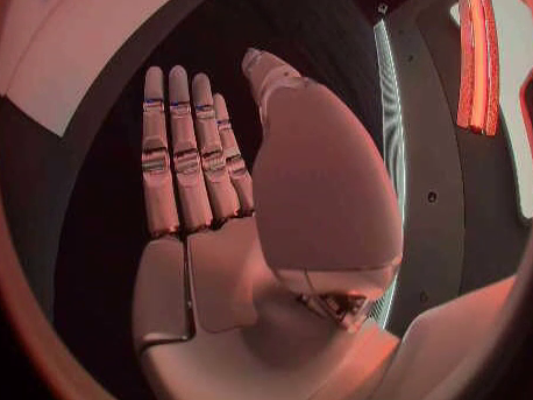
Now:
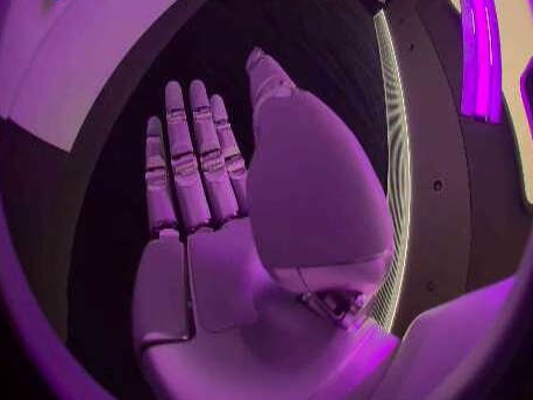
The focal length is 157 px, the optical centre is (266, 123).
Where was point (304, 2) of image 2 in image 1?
[304, 9]
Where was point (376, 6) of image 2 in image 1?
[376, 16]
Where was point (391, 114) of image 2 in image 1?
[388, 126]
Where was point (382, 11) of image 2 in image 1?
[382, 21]
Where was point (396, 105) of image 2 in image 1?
[393, 116]
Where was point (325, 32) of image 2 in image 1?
[324, 39]
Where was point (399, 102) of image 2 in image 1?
[396, 113]
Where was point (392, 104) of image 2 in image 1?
[389, 115]
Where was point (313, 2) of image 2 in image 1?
[314, 10]
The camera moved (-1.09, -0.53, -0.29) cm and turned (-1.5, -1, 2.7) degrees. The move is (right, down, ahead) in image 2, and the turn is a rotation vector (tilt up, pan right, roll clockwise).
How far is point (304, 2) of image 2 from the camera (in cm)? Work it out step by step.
In image 1: (304, 9)
Lens distortion: too large to triangulate
Depth ≈ 114.0 cm
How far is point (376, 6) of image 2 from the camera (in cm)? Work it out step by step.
In image 1: (376, 16)
Lens distortion: too large to triangulate
Depth ≈ 199.4 cm
